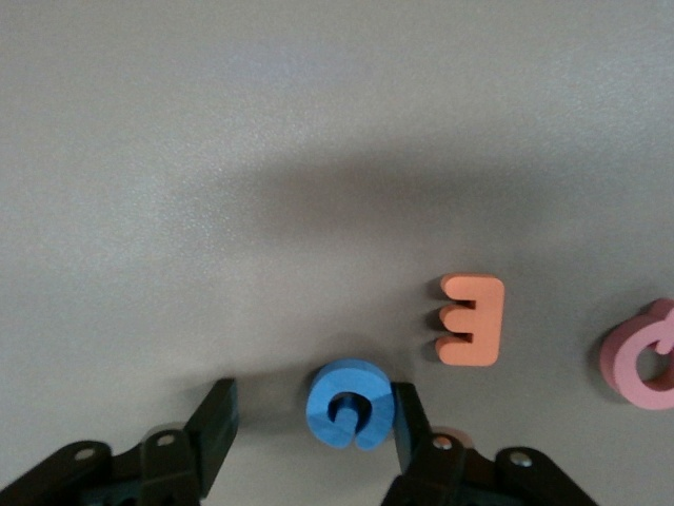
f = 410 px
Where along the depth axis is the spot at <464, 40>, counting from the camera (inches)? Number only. 5.2
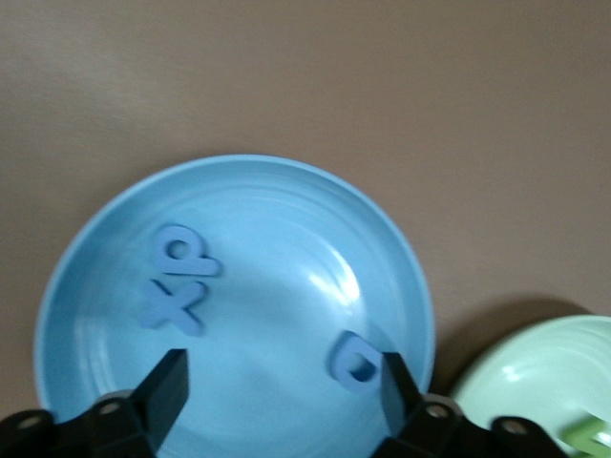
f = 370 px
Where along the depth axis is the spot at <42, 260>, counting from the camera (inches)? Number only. 7.5
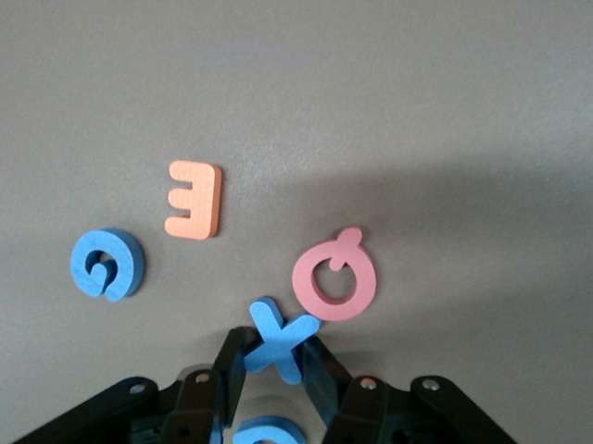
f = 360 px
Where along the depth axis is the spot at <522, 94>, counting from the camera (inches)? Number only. 5.1
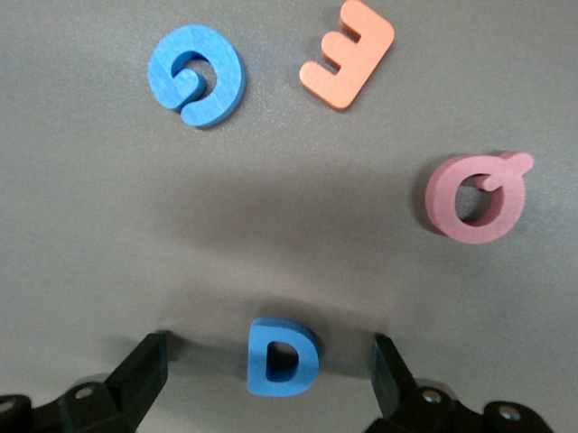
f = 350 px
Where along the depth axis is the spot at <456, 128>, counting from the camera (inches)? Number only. 5.0
